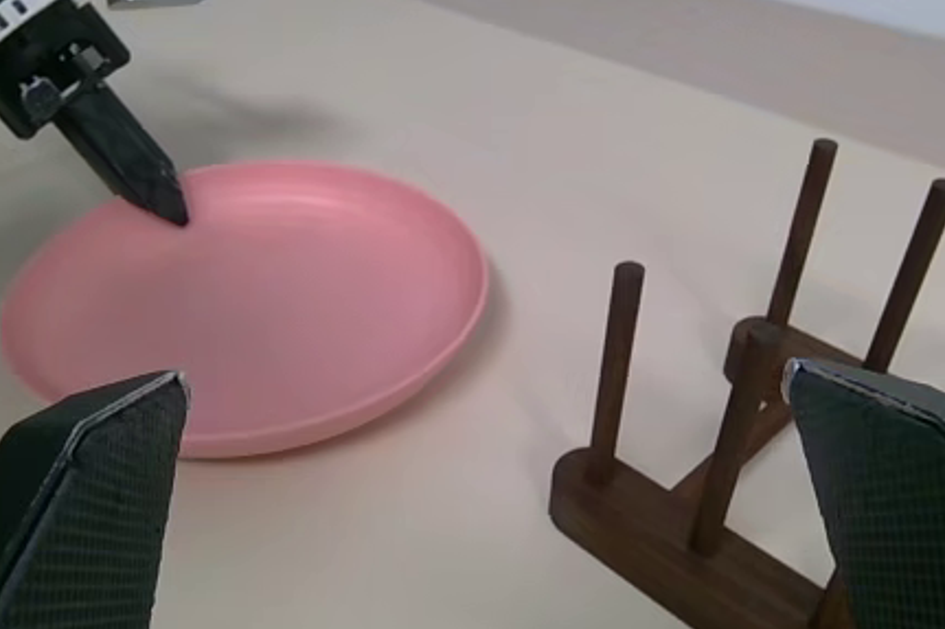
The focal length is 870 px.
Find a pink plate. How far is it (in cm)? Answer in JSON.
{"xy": [319, 290], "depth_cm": 38.6}
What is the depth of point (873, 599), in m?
0.08
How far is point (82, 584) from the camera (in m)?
0.07
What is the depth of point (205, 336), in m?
0.36
